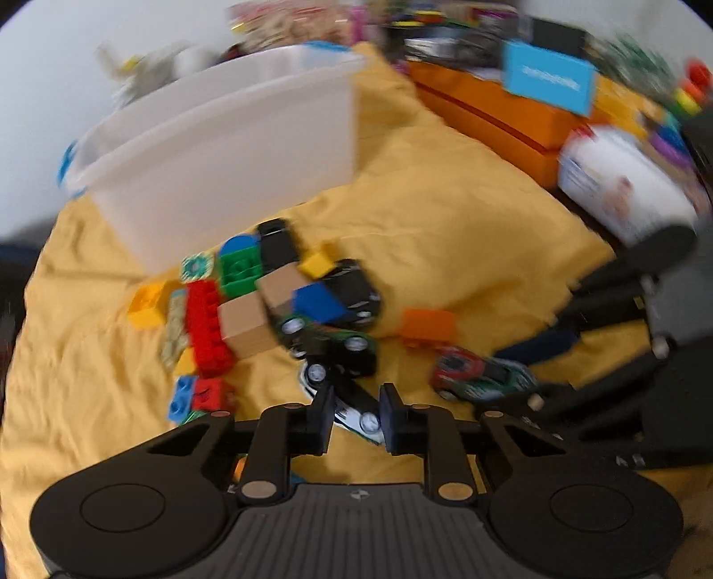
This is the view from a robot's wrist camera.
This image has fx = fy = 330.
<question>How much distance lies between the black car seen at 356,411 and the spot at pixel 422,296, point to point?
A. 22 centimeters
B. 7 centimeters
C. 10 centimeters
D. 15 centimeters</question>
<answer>C</answer>
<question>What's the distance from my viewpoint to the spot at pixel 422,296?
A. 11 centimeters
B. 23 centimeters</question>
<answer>B</answer>
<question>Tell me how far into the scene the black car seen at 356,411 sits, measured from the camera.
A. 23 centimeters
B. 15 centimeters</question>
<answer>B</answer>
